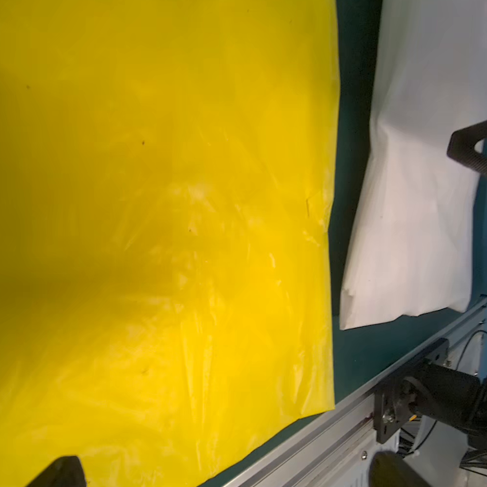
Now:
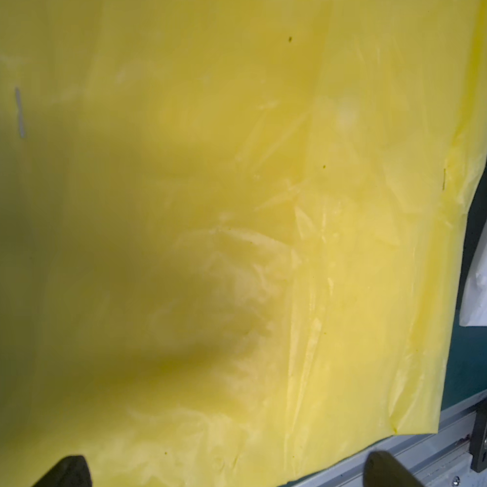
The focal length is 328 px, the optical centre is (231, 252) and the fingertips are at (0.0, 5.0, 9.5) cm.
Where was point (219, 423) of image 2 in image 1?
[133, 448]
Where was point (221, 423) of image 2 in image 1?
[135, 447]
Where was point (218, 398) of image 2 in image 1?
[129, 428]
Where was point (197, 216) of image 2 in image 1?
[84, 292]
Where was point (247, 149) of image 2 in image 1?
[119, 232]
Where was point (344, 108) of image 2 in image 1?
[200, 181]
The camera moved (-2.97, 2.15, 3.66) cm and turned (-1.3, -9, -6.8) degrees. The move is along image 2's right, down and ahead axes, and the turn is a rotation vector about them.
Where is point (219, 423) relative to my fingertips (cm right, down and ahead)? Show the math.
Match in image 1: (133, 448)
Lens distortion: small
Corrected for the turn = (133, 448) rotated by (1.3, 9, 6.8) degrees = (167, 422)
Shift in x = 167 − 219 = -52 px
Pixels from centre = 167 − 231 = -64 px
Depth = (focal length × move right − pixels from centre × move ahead) / shift = (328 × (-2.97) − (-64) × 3.66) / (-52) = (-974.16 − (-234.24)) / (-52) = -739.92 / (-52) = 14.2 cm
Right of the camera ≈ -0.5 cm
Down from the camera ≈ 6.9 cm
From the fingertips = (right, down, depth) − fingertips = (-0.5, 6.9, 14.2) − (0.0, 5.0, 9.5) = (-0.5, 1.9, 4.7) cm
Between the fingers? no
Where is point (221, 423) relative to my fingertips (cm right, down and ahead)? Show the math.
Match in image 1: (135, 447)
Lens distortion: small
Corrected for the turn = (135, 447) rotated by (1.3, 9, 6.8) degrees = (169, 421)
Shift in x = 169 − 221 = -52 px
Pixels from centre = 169 − 231 = -62 px
Depth = (focal length × move right − pixels from centre × move ahead) / shift = (328 × (-2.97) − (-62) × 3.66) / (-52) = (-974.16 − (-226.92)) / (-52) = -747.24 / (-52) = 14.4 cm
Right of the camera ≈ -0.4 cm
Down from the camera ≈ 7.0 cm
From the fingertips = (right, down, depth) − fingertips = (-0.4, 7.0, 14.4) − (0.0, 5.0, 9.5) = (-0.4, 2.0, 4.9) cm
Between the fingers? no
